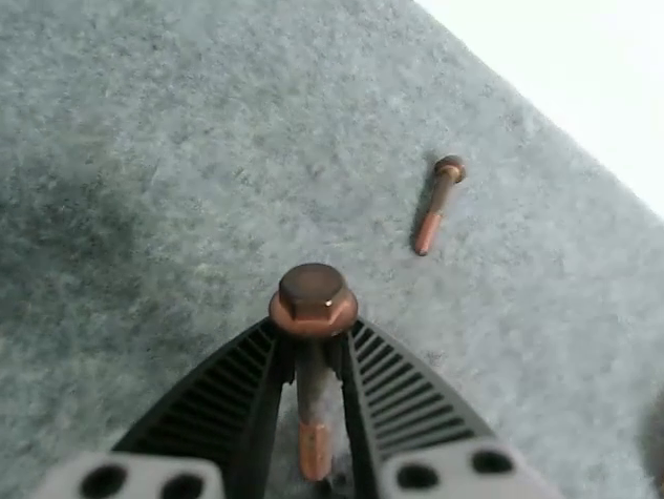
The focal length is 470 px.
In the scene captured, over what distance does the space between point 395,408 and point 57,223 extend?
0.491 ft

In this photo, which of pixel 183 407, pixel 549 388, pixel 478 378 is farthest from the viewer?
pixel 549 388

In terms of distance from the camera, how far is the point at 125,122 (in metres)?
0.206

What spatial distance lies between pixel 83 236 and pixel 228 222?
0.194ft

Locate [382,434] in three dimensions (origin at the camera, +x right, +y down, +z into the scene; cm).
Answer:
(0.9, 3.1, 8.1)

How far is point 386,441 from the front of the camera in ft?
0.259

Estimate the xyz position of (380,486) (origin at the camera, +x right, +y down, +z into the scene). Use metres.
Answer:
(0.007, 0.035, 0.069)

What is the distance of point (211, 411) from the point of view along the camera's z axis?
0.295 ft

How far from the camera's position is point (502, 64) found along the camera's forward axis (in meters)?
0.396

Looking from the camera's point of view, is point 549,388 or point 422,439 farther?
point 549,388

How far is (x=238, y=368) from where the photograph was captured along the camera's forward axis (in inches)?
4.07

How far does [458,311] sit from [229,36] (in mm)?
199

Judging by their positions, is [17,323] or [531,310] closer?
[17,323]

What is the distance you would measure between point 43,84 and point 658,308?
1.531 feet

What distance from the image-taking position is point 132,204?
19.4cm

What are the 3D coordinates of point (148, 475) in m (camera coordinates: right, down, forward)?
(-0.027, 0.033, 0.069)

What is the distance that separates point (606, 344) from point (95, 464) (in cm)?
36.2

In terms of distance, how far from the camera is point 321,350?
115 millimetres

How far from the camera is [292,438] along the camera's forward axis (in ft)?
0.636

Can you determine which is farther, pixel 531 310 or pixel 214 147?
pixel 531 310

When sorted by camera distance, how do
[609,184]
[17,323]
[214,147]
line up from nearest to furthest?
[17,323] → [214,147] → [609,184]

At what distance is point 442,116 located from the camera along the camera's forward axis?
13.21 inches

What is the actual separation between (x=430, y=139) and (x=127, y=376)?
23.7 cm
